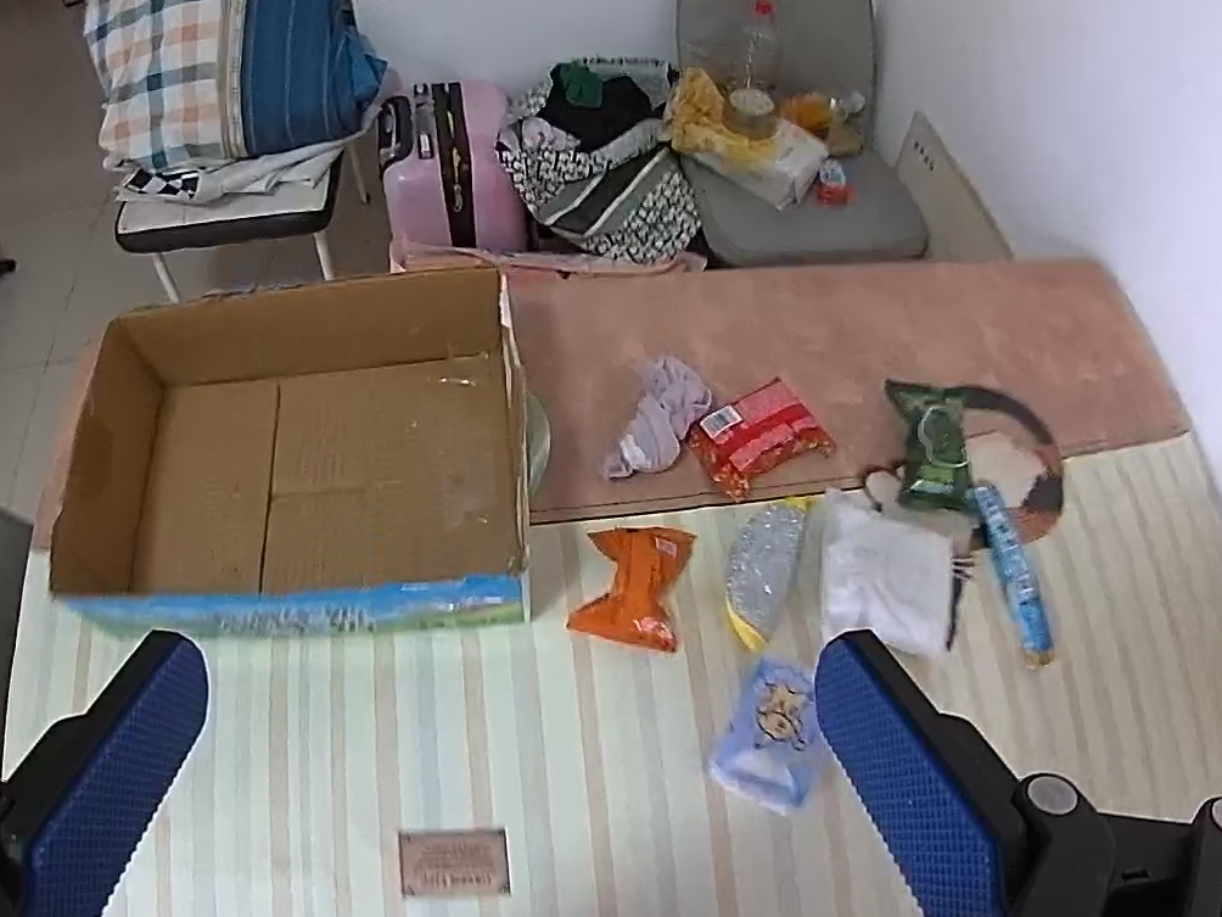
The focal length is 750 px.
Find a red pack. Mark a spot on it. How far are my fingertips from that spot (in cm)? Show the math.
Where the fingertips would meet: pixel (508, 612), depth ≈ 13.1 cm
Red pack: pixel (760, 437), depth ≈ 57.1 cm
Forward = object depth - fingertip depth = 57.1 - 13.1 = 44.0 cm
Right of the fingertips ≈ 20.0 cm
Down from the fingertips ≈ -1.9 cm
Straight-line distance = √(forward² + right² + down²) = √(44.0² + 20.0² + (-1.9)²) = 48.4 cm
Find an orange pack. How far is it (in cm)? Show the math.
Position in the image: (632, 590)
Edges: (620, 645), (639, 528)
Apparent size = √((639 - 620)² + (645 - 528)²) = 119 px
Real size ≈ 8.4 cm
Distance from the camera = focal length × real size / apparent size = 750 × 8.4 / 119 = 52.9 cm
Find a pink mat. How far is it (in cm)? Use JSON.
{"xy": [808, 334], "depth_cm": 65.9}
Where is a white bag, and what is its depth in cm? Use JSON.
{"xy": [887, 577], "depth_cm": 48.2}
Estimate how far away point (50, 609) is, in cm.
55.0
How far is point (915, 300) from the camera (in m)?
0.678
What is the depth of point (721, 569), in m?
0.549
